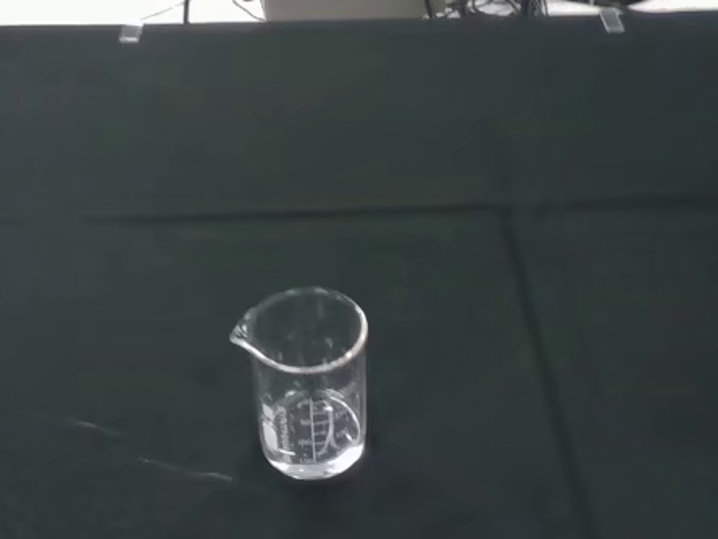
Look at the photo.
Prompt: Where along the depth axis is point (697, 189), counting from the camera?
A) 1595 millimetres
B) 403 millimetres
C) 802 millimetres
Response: C)

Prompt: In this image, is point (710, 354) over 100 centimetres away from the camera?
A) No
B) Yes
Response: A)

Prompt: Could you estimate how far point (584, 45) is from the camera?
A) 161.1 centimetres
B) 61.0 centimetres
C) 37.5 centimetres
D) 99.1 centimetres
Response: D)

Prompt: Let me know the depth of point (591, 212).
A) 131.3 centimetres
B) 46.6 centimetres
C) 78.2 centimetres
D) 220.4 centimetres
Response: C)

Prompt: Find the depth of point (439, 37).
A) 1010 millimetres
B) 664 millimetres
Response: A)

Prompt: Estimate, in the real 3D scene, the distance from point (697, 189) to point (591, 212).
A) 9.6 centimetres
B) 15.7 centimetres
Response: A)

